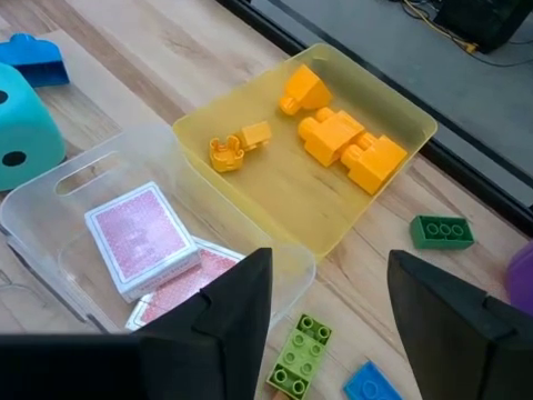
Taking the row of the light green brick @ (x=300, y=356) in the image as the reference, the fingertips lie above it.
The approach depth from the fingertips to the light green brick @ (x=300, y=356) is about 136 mm.
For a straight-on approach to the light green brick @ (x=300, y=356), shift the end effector 9 mm to the left and 166 mm down.
